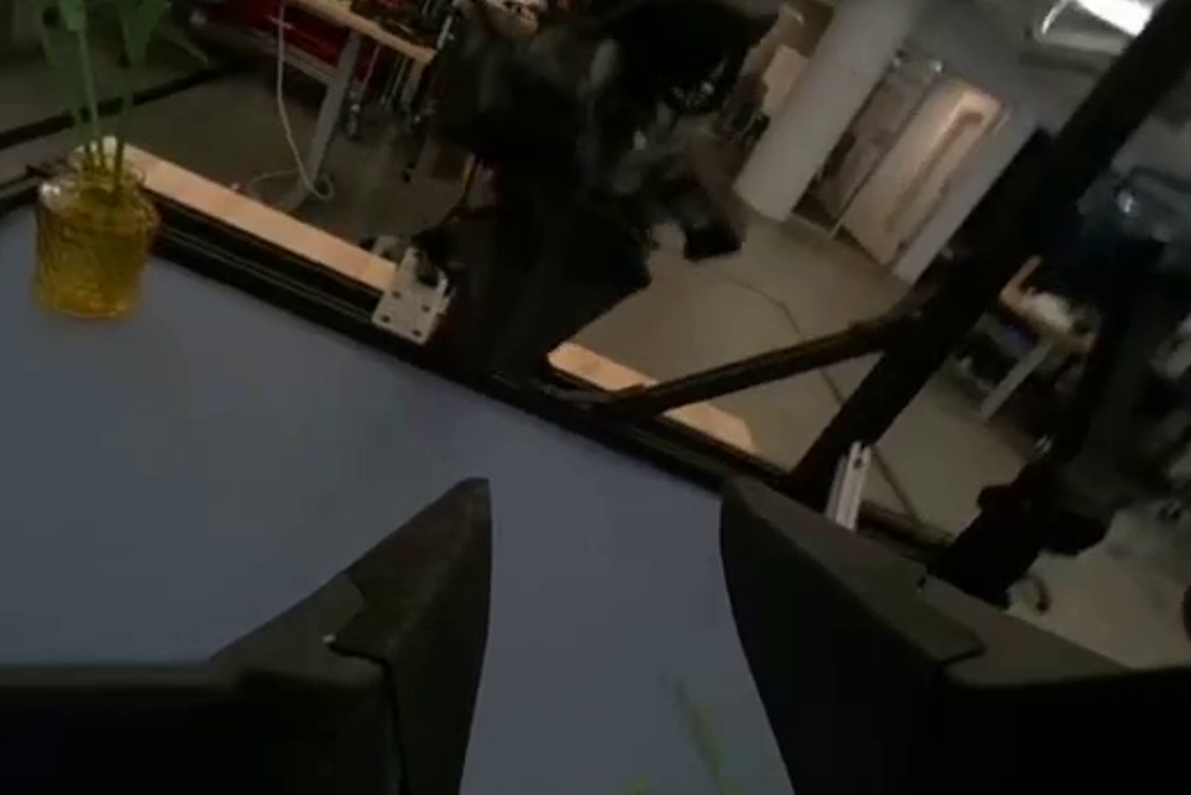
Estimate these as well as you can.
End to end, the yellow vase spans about 0.10 metres.
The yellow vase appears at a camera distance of 0.48 metres.
